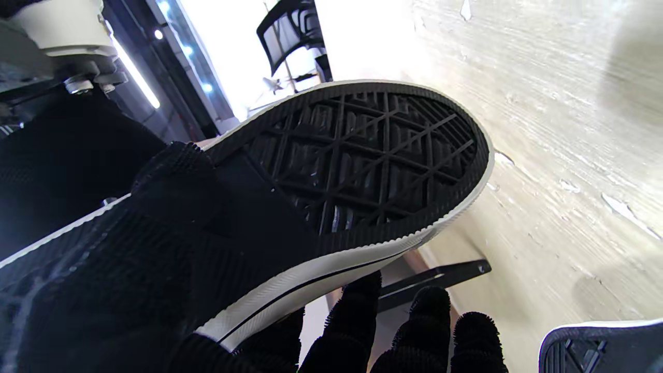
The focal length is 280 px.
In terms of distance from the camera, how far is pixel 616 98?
5.49 inches

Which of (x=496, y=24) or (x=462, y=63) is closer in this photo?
(x=496, y=24)

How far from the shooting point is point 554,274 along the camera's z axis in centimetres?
22.7

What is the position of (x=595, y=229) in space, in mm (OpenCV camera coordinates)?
(172, 20, 177)

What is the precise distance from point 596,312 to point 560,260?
0.040 m

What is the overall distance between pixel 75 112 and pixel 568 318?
361 millimetres

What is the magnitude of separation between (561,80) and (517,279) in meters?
0.196

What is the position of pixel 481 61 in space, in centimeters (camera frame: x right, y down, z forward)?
(12.7, -11.0, 22.7)

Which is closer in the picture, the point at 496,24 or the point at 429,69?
the point at 496,24

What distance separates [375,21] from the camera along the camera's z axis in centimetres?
39.0

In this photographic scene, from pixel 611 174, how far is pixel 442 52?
0.179 metres

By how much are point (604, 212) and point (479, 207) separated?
138 mm

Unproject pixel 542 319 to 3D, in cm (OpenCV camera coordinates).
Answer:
(20.4, 11.4, 26.3)

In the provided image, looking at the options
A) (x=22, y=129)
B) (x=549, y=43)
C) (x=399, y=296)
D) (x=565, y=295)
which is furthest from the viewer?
(x=399, y=296)

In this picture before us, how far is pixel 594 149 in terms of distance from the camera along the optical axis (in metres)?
0.161

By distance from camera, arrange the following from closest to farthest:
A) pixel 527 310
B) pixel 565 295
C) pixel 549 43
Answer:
pixel 549 43, pixel 565 295, pixel 527 310

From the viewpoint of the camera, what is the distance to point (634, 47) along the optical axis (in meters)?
0.124

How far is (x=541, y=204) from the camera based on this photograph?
21.6 centimetres

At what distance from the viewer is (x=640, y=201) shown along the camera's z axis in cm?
14.5

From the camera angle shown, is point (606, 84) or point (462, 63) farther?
point (462, 63)

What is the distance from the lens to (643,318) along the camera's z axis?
0.165 metres

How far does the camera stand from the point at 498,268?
1.019 feet

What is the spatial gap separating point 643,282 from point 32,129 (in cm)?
32.6
